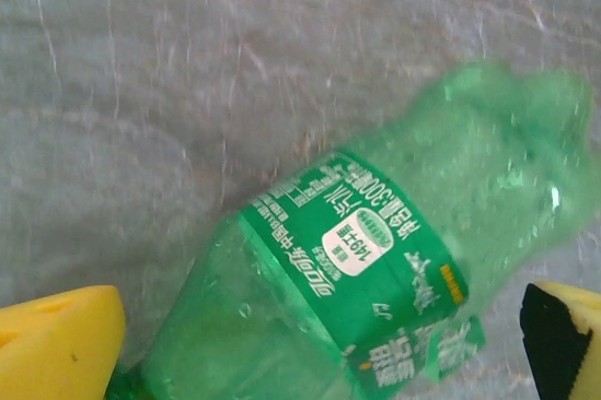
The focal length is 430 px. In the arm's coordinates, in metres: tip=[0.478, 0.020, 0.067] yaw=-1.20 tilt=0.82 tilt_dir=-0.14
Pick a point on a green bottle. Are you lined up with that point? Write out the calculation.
Green bottle: at (406, 245)
Going straight down, the gripper lands at: (318, 306)
Error right in the picture ≈ 0.016 m
Error up in the picture ≈ 0.013 m
Picture right, in the arm's axes = (cos(yaw), sin(yaw)) = (cos(-1.20), sin(-1.20)) = (0.362, -0.932)
Picture up, in the arm's axes = (-sin(yaw), cos(yaw)) = (0.932, 0.362)
Move = error right · picture right + error up · picture up = 0.016 · (0.362, -0.932) + 0.013 · (0.932, 0.362) = (0.018, -0.010) m
New position = tip + move = (0.478, 0.020) + (0.018, -0.010) = (0.496, 0.010) m
Distance to move = √(0.018² + (-0.010)²) = 0.021 m
Lined up (within 0.02 m)? 0.021 ≥ 0.02, so no
